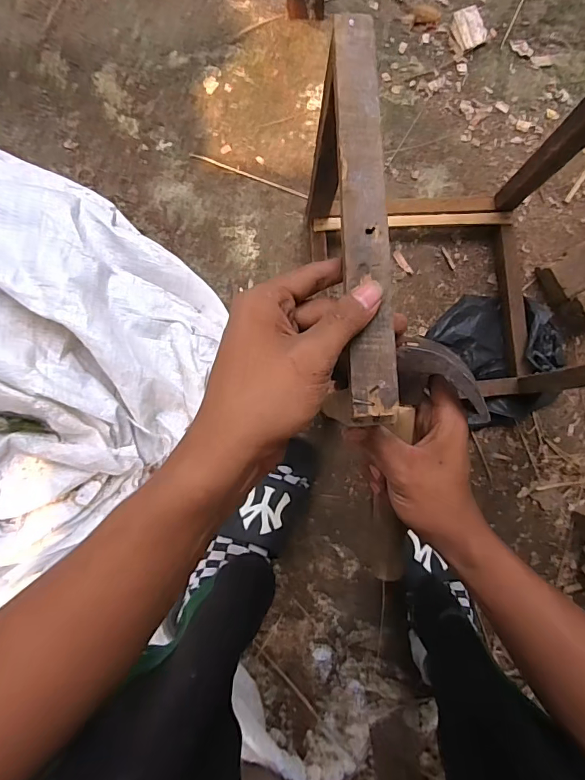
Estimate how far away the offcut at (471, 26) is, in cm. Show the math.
Opposite edges: (459, 9), (476, 49)
True size ≈ 7.0 cm
Size in the image = √((476 − 459)² + (49 − 9)²) = 43 px
Focal length ≈ 440 px
Distance = focal length × true size ÷ size in the image = 440 × 7.0 ÷ 43 = 71.6 cm
